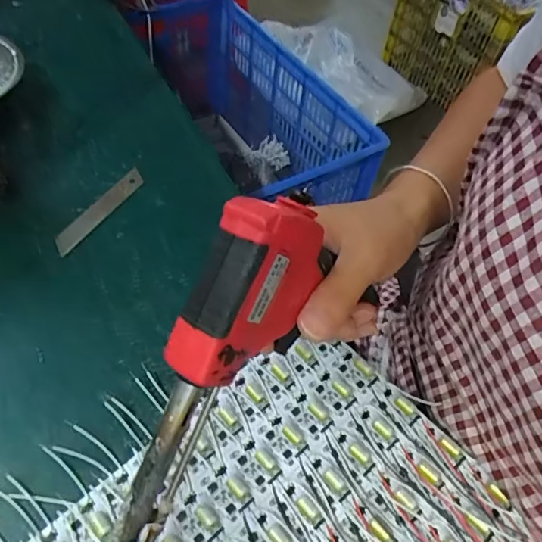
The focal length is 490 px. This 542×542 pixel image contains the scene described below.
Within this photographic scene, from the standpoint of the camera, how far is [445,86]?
1.647 meters

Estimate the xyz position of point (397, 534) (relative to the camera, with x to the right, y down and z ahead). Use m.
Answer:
(0.071, 0.149, 0.278)

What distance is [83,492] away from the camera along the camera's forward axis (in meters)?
0.280

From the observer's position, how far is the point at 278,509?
0.281m

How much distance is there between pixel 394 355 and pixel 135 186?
0.257 metres

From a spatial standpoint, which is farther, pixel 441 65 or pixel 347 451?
pixel 441 65

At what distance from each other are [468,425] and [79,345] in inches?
10.04

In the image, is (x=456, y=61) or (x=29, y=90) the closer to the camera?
(x=29, y=90)

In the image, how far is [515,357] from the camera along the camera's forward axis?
217mm

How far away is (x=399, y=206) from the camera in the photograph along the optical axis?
296 mm

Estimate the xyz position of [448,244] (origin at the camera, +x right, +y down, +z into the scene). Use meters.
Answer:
(0.127, -0.019, 0.352)

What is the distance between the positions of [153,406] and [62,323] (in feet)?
0.295

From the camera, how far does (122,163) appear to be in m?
0.433

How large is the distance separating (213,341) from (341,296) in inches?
2.89

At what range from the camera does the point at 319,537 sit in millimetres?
275

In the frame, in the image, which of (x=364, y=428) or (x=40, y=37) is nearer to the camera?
(x=364, y=428)

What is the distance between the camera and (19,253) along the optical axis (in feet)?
1.212

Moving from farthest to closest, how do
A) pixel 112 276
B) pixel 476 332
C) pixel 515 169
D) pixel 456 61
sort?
pixel 456 61 > pixel 112 276 > pixel 476 332 > pixel 515 169

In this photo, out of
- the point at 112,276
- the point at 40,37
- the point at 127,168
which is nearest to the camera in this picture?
the point at 112,276

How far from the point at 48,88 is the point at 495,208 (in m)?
0.436

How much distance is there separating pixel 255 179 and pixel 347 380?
1.019 meters

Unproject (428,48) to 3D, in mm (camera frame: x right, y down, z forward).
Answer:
(519, -736, 1627)

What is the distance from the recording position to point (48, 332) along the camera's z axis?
1.101ft
